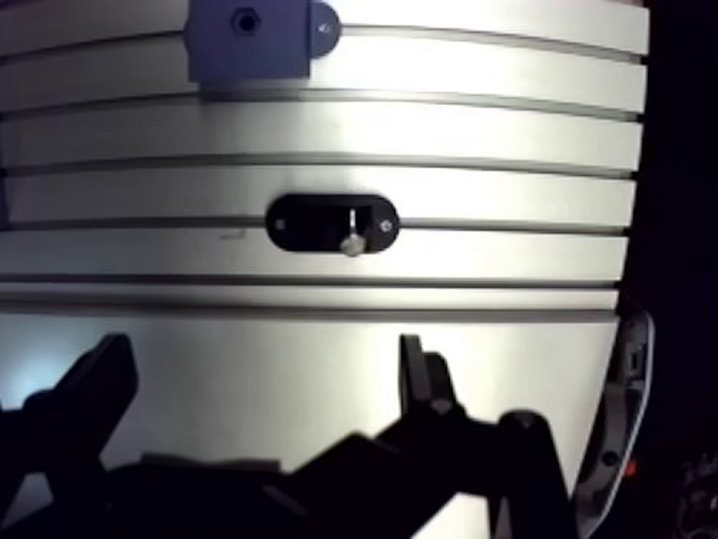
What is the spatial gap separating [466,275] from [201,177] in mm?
228

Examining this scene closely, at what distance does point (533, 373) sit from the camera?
1.530 ft

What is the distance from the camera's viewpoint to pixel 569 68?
39.0 centimetres

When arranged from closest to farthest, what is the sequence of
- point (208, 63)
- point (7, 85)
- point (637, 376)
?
point (208, 63)
point (7, 85)
point (637, 376)

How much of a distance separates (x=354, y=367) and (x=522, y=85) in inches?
10.62

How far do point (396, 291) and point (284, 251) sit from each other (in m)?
0.098

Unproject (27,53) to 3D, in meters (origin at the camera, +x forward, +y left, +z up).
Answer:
(0.379, 0.281, 0.185)

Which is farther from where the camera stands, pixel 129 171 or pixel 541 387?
pixel 541 387

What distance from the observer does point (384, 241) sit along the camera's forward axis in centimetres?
42.6

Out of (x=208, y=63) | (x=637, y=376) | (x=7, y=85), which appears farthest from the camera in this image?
(x=637, y=376)

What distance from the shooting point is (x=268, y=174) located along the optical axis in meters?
0.418

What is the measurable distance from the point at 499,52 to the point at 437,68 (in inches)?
1.97

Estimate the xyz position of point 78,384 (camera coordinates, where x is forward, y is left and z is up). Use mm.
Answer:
(131, 75, -31)

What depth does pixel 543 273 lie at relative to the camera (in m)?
0.448

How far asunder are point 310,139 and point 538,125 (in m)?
0.178

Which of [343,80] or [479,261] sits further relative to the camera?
[479,261]

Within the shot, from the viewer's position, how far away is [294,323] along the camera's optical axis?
1.470 feet

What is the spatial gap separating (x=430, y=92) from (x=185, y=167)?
0.654ft

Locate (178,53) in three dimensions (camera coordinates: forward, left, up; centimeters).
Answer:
(38.4, 13.9, 16.7)

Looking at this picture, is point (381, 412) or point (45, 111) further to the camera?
point (381, 412)

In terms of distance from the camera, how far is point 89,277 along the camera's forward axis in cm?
44.7

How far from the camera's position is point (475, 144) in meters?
0.411

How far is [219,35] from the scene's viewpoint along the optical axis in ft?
1.036
